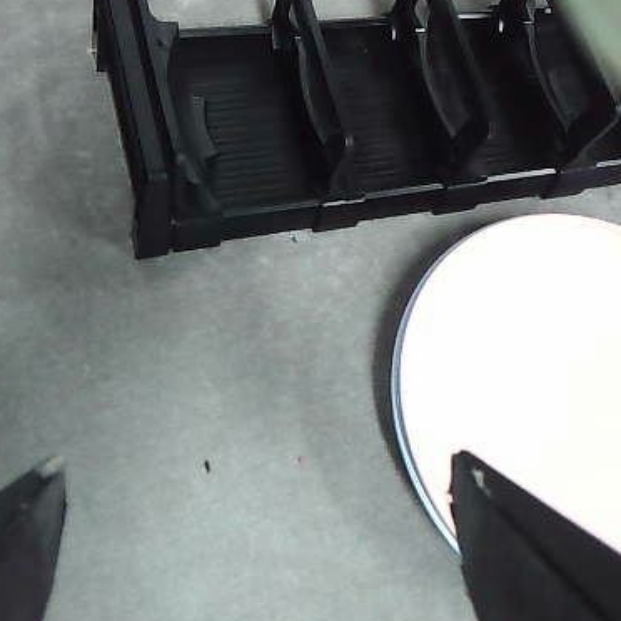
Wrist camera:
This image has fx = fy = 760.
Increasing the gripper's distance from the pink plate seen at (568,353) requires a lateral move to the left.
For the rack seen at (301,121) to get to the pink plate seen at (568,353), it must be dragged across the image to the right.
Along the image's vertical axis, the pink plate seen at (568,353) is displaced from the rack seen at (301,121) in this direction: down.
